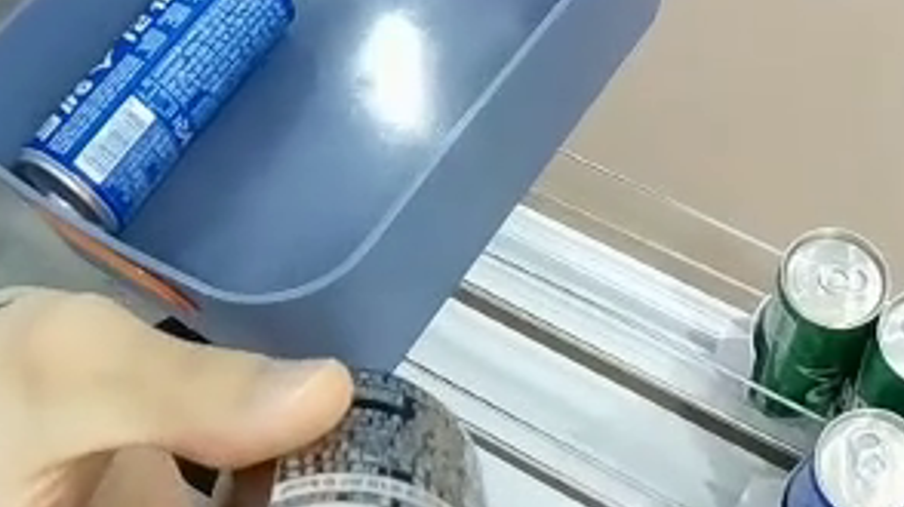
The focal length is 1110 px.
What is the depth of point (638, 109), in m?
0.71
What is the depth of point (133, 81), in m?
0.43
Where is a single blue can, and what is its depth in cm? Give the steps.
Position in the image: (158, 78)
Opposite edges: (113, 43), (207, 122)
Apparent span = √((207 - 113)² + (122 - 43)²) = 123 px
Real span ≈ 5.2 cm
Distance = focal length · real span / apparent span = 1110 · 5.2 / 123 = 46.9 cm
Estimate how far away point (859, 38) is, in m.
0.72
